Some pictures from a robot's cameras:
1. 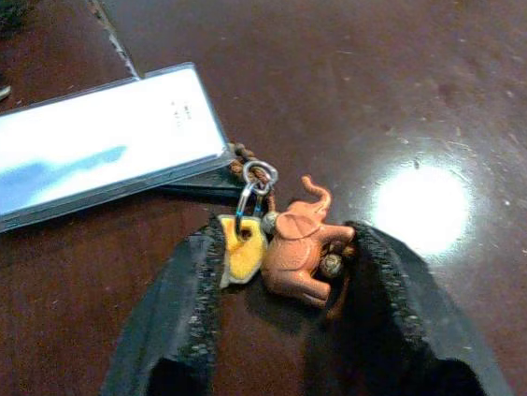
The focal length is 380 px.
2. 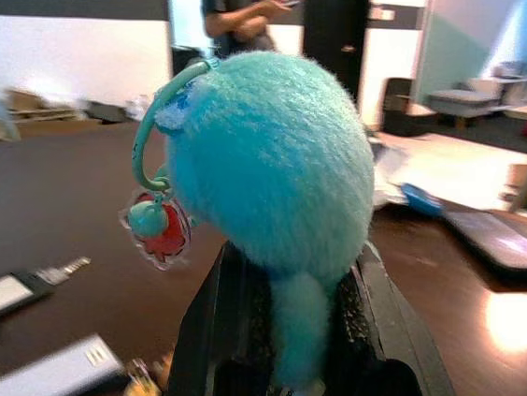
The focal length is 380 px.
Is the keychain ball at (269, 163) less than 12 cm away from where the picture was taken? Yes
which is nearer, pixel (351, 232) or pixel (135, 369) pixel (351, 232)
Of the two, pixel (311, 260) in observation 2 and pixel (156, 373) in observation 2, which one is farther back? pixel (156, 373) in observation 2
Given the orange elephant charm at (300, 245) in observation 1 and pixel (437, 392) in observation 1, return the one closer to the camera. pixel (437, 392) in observation 1
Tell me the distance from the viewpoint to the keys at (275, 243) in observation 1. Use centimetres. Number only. 10.8
